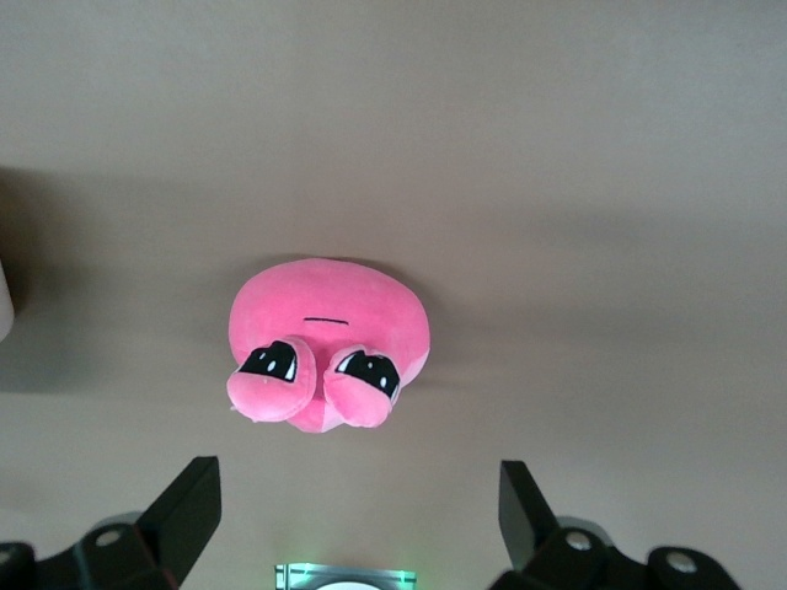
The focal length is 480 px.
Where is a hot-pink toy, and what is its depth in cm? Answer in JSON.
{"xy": [328, 334], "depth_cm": 36.1}
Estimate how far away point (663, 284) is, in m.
0.494
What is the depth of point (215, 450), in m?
0.579
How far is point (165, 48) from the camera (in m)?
0.414
